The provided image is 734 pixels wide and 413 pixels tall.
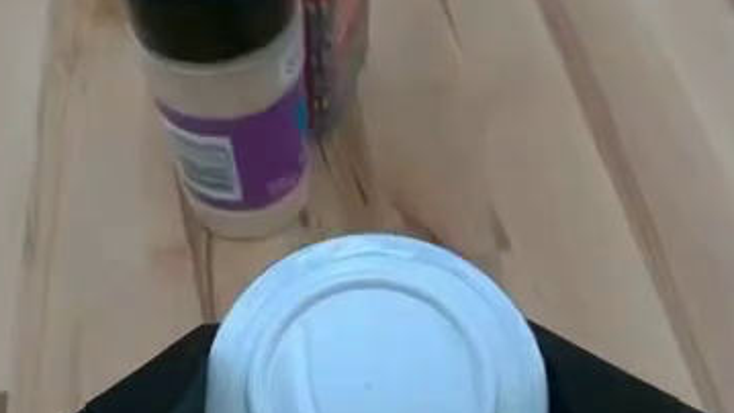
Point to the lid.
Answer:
(375, 403)

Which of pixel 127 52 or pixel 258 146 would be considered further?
pixel 127 52

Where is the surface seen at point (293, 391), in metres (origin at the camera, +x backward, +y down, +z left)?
(-0.083, 0.024, 0.010)

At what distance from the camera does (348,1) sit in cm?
22.7

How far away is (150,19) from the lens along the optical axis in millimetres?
159

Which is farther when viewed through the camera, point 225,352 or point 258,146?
point 258,146

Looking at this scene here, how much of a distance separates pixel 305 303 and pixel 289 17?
0.349 feet

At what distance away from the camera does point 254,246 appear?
24.0 cm

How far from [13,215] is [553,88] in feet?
0.731

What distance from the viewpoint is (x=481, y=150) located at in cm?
26.8

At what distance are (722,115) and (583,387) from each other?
0.238 m

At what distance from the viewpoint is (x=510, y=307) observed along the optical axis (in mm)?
89

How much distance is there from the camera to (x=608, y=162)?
0.875ft

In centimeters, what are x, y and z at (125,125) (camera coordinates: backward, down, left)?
(-26.8, -3.3, 10.0)

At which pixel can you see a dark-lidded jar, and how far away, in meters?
(219, 62), 0.169 meters

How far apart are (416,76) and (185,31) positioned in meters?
0.144

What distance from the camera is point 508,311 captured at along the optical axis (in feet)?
0.291

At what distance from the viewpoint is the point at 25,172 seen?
0.830ft

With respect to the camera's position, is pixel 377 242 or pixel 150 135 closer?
pixel 377 242
